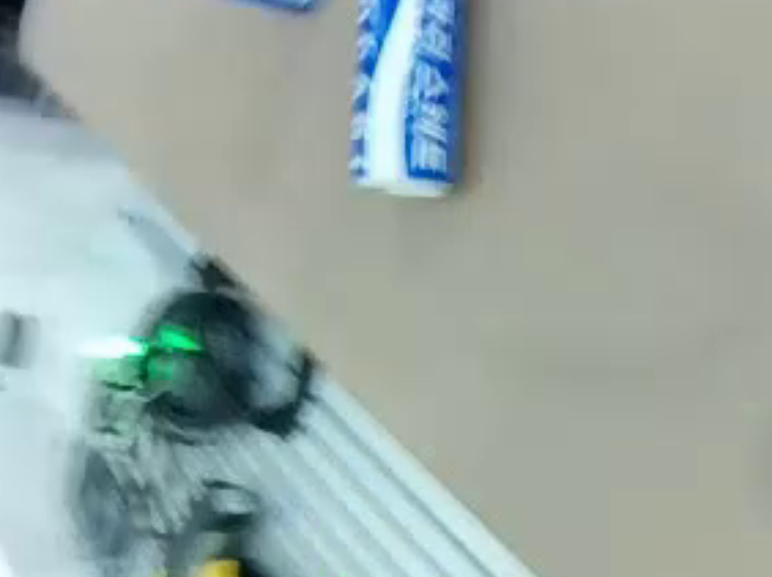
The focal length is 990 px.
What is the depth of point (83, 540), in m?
1.14
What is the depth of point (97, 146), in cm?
210.4
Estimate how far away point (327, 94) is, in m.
0.59
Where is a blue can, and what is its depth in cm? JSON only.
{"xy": [409, 108], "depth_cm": 47.9}
